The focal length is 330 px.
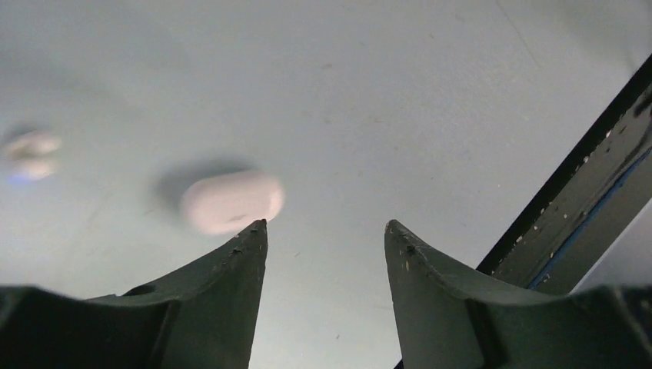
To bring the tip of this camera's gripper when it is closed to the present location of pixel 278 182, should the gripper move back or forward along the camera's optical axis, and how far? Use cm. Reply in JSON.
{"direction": "forward", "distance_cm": 10.0}

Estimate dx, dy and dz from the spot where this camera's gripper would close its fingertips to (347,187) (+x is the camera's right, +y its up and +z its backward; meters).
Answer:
(0.017, 0.017, -0.117)

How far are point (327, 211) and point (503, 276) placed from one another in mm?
214

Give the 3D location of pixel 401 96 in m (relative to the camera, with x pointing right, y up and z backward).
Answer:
(0.057, 0.069, -0.256)

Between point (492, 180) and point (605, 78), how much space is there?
0.14 meters

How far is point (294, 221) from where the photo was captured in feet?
0.86

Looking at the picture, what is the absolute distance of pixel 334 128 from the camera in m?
0.25

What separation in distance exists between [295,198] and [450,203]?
0.472 feet

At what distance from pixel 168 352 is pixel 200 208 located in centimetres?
18.8

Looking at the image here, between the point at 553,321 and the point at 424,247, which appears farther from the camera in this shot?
the point at 424,247

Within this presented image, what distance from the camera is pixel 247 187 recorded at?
243 millimetres

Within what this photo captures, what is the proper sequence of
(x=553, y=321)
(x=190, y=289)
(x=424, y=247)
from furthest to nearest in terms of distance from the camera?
1. (x=424, y=247)
2. (x=190, y=289)
3. (x=553, y=321)

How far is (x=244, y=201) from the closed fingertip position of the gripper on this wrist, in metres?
0.11

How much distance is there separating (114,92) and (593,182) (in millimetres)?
434

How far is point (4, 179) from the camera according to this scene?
200 mm

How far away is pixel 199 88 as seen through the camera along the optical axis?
0.704 ft

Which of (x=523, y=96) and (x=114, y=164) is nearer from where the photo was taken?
(x=114, y=164)

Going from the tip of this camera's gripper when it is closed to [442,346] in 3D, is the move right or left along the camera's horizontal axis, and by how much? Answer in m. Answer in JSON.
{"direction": "right", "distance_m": 0.027}

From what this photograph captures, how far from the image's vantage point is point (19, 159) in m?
0.20

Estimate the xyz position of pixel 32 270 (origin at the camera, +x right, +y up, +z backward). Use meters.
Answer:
(-0.198, -0.058, -0.220)

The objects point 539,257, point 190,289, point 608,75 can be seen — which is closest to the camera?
point 190,289

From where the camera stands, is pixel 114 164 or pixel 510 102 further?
pixel 510 102

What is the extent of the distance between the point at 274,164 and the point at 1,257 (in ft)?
0.61

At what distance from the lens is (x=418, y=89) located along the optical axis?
10.17 inches

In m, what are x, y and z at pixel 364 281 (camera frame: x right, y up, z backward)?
(0.032, -0.088, -0.300)

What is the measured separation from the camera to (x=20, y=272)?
21.8cm

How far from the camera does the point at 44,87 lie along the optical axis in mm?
192
